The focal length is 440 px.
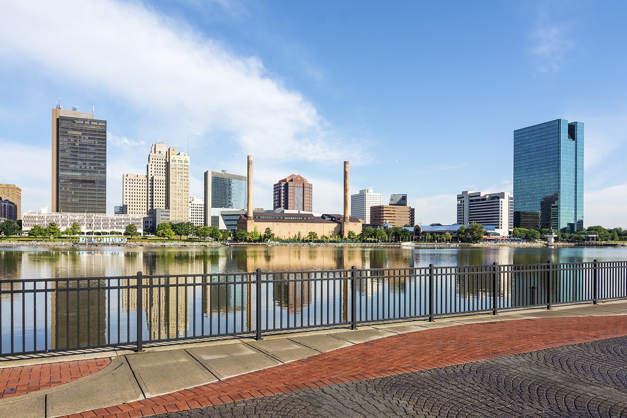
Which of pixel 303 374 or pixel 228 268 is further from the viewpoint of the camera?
pixel 228 268

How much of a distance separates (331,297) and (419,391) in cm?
1995

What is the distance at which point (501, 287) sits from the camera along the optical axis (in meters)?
32.8

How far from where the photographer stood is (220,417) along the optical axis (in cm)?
538

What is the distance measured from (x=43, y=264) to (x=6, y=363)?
1996 inches

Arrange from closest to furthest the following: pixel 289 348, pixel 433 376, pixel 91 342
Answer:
pixel 433 376 → pixel 289 348 → pixel 91 342

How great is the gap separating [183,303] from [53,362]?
1603 cm

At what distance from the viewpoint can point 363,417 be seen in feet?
17.8

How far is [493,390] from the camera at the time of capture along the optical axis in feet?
20.9

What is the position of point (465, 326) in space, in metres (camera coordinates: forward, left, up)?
(11.38, -3.95, -3.04)

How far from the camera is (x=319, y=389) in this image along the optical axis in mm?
6395

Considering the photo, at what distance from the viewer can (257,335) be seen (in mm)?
9828

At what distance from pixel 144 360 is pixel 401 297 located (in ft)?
72.5

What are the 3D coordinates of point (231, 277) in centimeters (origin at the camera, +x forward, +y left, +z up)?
(3722, 696, -585)

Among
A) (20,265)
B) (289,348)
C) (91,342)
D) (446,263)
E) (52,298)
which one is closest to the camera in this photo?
(289,348)

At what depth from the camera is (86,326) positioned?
1795 centimetres

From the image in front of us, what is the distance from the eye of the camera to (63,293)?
26.4 meters

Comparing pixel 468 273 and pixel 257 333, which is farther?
pixel 468 273

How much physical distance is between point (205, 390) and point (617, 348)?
8.03m

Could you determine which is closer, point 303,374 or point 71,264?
point 303,374

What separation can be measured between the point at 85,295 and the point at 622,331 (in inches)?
1017

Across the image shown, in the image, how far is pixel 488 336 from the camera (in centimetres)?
1006

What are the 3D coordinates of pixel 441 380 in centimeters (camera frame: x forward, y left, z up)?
(685, -201, -267)
